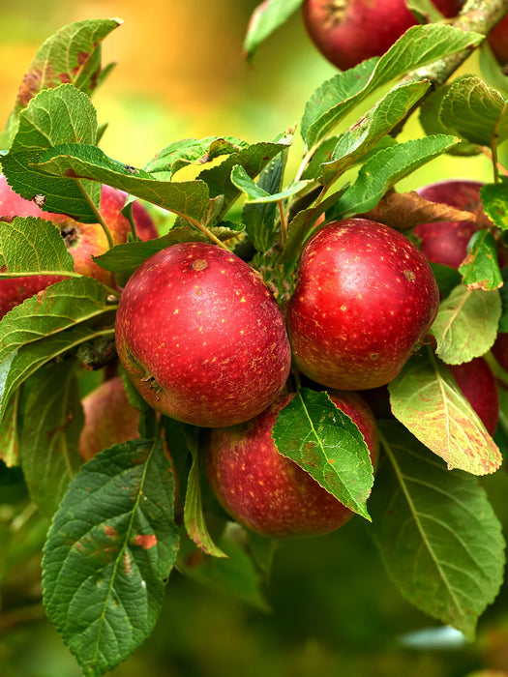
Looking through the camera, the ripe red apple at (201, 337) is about 42.2 cm away.
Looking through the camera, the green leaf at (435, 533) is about 50.5 cm away.
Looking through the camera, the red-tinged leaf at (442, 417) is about 44.9 cm away.
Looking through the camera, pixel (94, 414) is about 54.7 cm away.
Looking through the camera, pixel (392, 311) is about 43.3 cm away.
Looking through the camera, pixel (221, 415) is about 43.7 cm away.
